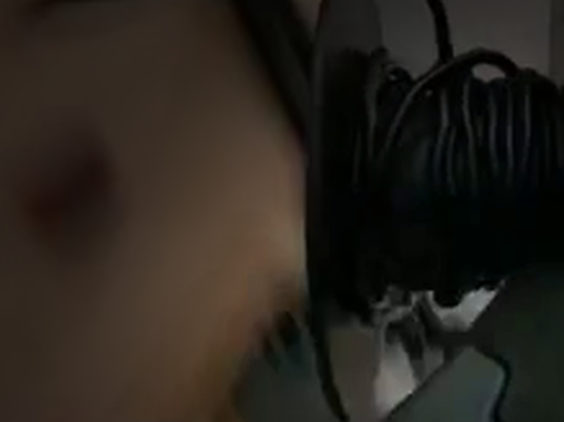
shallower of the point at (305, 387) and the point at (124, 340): point at (124, 340)
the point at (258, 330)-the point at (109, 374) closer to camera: point at (109, 374)
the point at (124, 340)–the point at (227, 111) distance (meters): 0.219
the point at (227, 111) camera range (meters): 0.773
